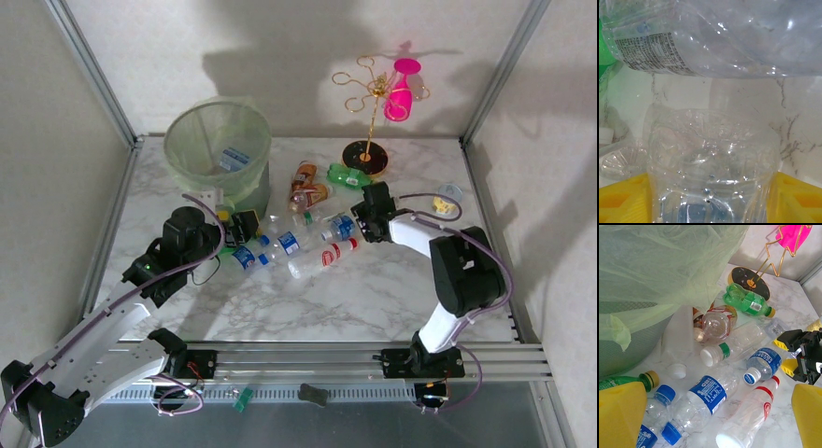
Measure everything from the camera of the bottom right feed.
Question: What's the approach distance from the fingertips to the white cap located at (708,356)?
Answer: About 21.8cm along the axis.

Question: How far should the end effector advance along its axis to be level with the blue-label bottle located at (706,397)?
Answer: Something like 13.5cm.

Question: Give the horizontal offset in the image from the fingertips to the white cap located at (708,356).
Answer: Something like 2.1cm to the left.

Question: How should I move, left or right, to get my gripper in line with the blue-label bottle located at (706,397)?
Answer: Left, judging by the image.

